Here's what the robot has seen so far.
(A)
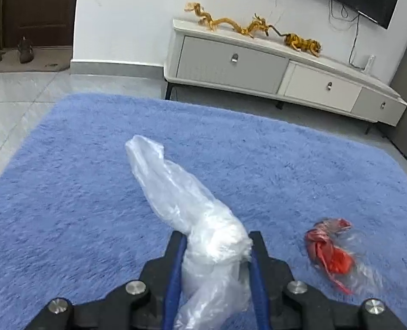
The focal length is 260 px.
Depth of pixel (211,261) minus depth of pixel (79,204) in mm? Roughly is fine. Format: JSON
{"value_mm": -108}
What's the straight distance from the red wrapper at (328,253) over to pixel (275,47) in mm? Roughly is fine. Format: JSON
{"value_mm": 1334}
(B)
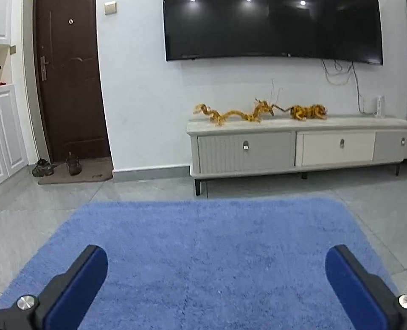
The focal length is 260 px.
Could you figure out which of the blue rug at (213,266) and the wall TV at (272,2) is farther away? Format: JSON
{"value": "wall TV"}
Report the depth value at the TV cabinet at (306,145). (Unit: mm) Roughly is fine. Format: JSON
{"value_mm": 1507}
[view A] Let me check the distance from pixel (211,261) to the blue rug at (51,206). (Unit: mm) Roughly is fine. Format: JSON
{"value_mm": 166}
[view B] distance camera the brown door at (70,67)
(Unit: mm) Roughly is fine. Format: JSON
{"value_mm": 2119}
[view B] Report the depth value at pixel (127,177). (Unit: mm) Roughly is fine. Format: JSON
{"value_mm": 1863}
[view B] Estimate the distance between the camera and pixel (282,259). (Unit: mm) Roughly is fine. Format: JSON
{"value_mm": 355}
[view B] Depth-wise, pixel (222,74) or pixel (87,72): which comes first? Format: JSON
{"value": "pixel (222,74)"}
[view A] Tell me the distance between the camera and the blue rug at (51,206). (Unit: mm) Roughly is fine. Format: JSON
{"value_mm": 195}
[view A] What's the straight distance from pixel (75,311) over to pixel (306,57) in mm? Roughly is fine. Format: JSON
{"value_mm": 1557}
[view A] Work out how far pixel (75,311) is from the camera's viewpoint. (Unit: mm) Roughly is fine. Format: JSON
{"value_mm": 69}
